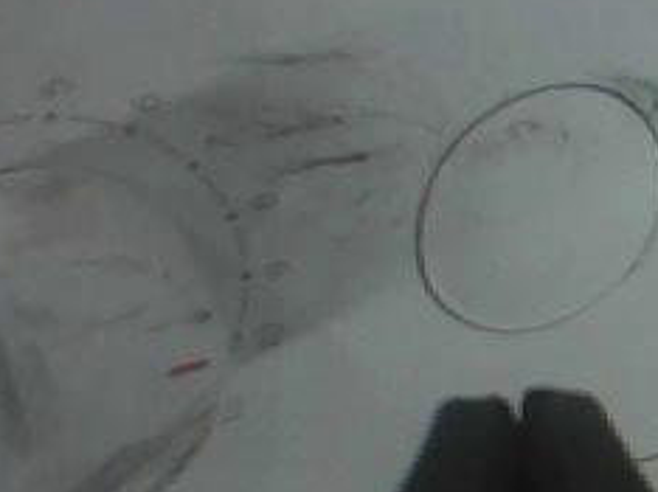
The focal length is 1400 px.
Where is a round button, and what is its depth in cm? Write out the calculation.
Location: (544, 203)
Edges: (444, 306), (637, 113)
Size in pixels = sqrt((637 - 444)^2 + (306 - 113)^2) = 273 px
Real size ≈ 3.5 cm
Distance = focal length * real size / size in pixels = 1400 * 3.5 / 273 = 17.9 cm
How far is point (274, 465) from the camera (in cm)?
17.7
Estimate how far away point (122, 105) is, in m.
0.15
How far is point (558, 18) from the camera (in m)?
0.17
